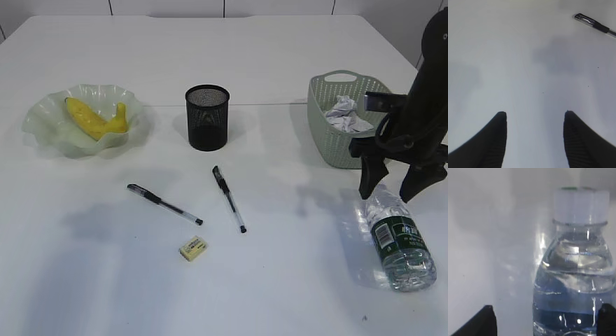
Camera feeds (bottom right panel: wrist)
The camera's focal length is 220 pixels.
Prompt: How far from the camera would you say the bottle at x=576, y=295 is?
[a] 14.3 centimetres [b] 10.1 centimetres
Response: [a]

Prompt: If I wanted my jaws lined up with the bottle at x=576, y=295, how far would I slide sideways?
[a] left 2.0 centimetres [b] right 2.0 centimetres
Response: [b]

